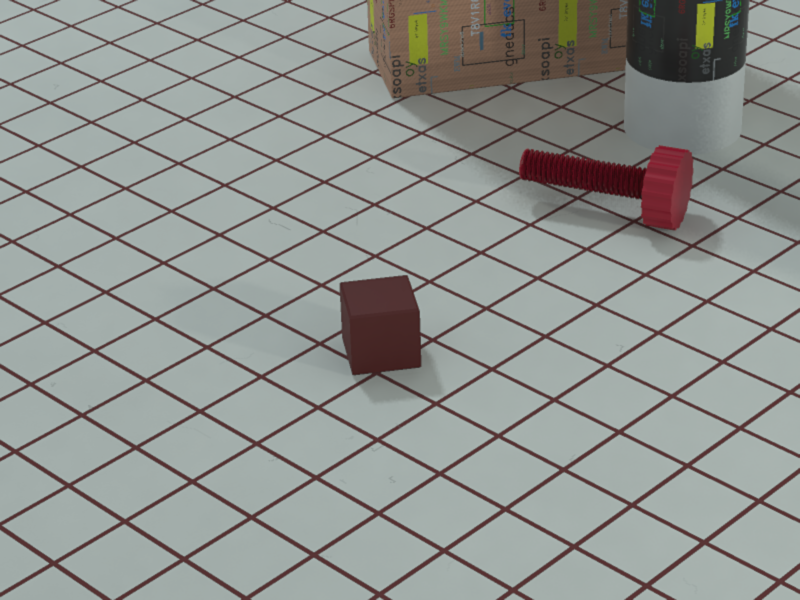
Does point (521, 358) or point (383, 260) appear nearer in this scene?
point (521, 358)

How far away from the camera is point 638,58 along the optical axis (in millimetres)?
1075

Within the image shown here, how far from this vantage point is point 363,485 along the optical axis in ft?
2.816

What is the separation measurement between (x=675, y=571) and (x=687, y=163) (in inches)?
10.60

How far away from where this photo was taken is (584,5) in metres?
1.146

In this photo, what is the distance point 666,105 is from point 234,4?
30.4 cm

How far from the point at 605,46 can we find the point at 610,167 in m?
0.156

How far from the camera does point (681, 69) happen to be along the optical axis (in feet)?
3.489

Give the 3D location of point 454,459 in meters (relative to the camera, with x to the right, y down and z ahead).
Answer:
(0.022, 0.064, 0.871)

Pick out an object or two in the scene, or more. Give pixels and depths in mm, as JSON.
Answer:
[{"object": "bolt", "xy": [646, 185], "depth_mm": 1004}]

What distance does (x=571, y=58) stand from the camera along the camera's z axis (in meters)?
1.161

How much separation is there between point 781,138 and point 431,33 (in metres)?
0.190

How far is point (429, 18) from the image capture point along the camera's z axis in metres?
1.131

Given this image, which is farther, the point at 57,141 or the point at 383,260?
the point at 57,141

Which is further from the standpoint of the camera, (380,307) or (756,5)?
(756,5)

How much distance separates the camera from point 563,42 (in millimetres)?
1155

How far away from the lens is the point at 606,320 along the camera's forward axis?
95.7cm

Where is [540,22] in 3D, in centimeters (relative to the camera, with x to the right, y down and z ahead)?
(7.4, -14.7, 114.6)
